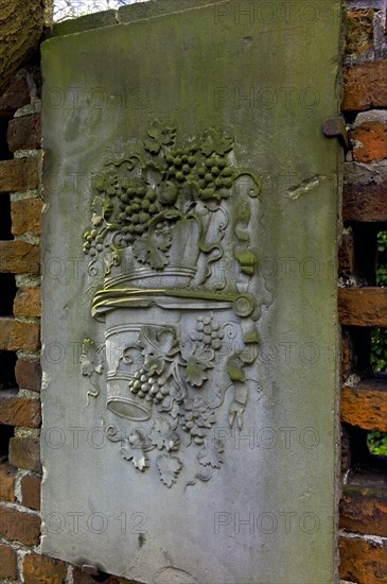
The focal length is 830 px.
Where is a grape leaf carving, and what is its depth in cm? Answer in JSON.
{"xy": [134, 452], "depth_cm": 108.5}
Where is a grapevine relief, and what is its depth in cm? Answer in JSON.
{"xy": [173, 299], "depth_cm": 105.4}
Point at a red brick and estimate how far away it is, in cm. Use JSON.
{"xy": [365, 507], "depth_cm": 104.2}
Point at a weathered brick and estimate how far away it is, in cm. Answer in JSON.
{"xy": [365, 86], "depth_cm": 103.2}
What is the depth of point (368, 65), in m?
1.032
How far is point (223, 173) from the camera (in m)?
1.033
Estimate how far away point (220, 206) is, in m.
1.039
